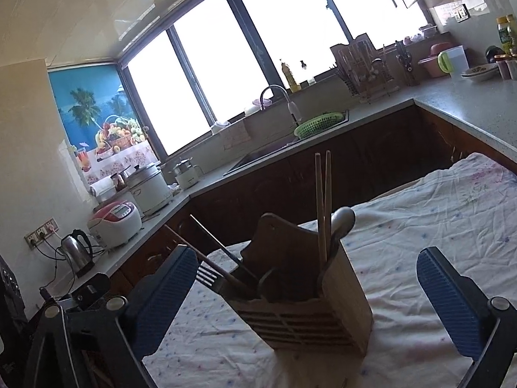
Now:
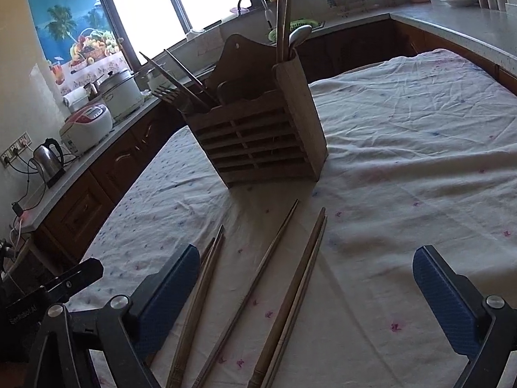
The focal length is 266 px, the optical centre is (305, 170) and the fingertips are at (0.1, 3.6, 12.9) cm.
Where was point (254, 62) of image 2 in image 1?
[293, 245]
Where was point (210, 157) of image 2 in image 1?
[254, 329]
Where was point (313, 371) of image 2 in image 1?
out of view
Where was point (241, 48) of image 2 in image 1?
[278, 232]
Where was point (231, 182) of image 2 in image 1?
[277, 347]
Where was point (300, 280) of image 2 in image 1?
out of view
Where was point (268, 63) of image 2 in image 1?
[309, 249]
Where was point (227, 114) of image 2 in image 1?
[271, 308]
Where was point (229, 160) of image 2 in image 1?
[275, 335]
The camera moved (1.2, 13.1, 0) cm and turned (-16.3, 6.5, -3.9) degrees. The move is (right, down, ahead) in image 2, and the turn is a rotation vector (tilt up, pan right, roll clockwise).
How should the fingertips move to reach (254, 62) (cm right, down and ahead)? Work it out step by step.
Match in image 1: (293, 245)
Lens distortion: too large to triangulate
Estimated depth ~ 30.1 cm
Right of the camera ~ -6.2 cm
Down from the camera ~ -13.2 cm
Offset = (right, down, depth) - fingertips = (-6.2, -13.2, 30.1) - (0.1, 3.6, 12.9) = (-6.3, -16.8, 17.2) cm
Between the fingers? no
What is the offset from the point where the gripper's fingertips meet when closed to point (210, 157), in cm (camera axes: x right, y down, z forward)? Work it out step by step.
Match in image 1: (254, 329)
Lens distortion: too large to triangulate
Estimated depth ~ 33.9 cm
Right of the camera ~ -12.7 cm
Down from the camera ~ -1.7 cm
Offset = (right, down, depth) - fingertips = (-12.7, -1.7, 33.9) - (0.1, 3.6, 12.9) = (-12.8, -5.3, 21.0) cm
Between the fingers? no
